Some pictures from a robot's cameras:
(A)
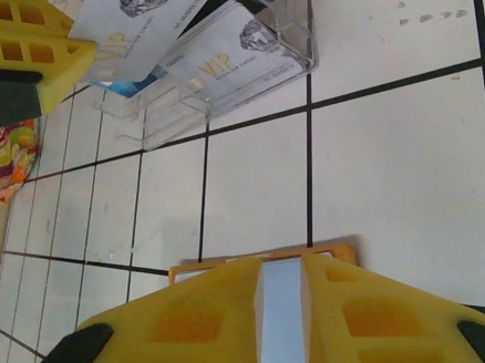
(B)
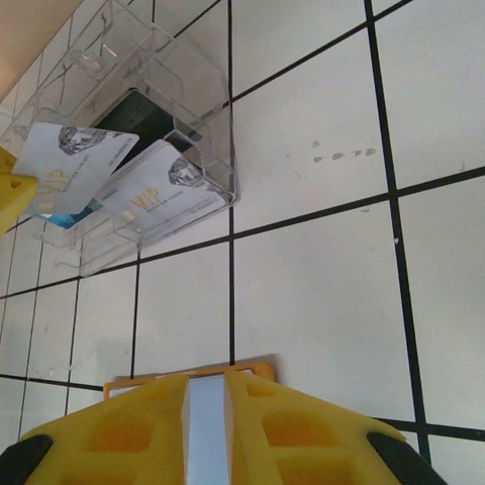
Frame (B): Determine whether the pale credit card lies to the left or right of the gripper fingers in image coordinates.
left

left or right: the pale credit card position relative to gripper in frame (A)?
left

